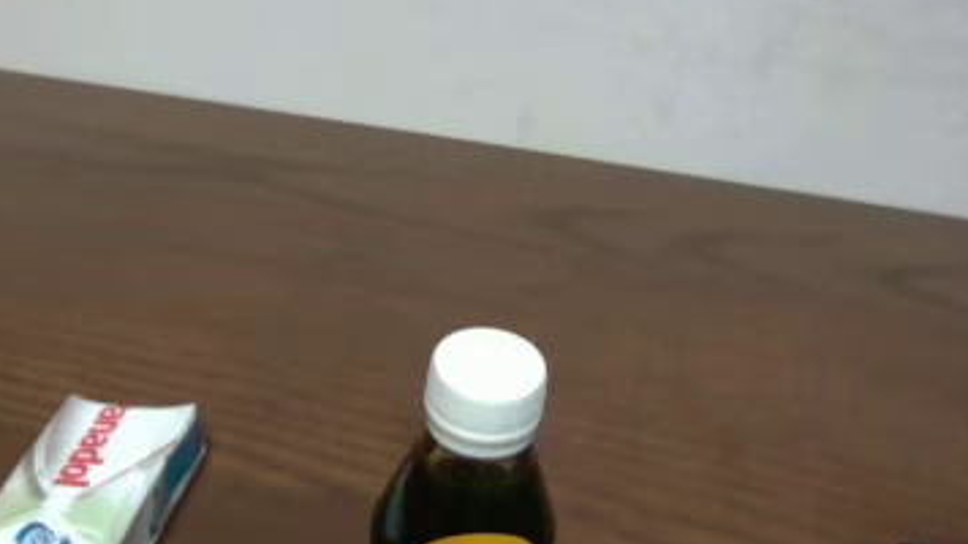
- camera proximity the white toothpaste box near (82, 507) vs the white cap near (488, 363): white cap
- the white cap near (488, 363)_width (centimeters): 2.8
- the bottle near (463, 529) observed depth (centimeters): 23.2
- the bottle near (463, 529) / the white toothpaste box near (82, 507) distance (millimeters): 124
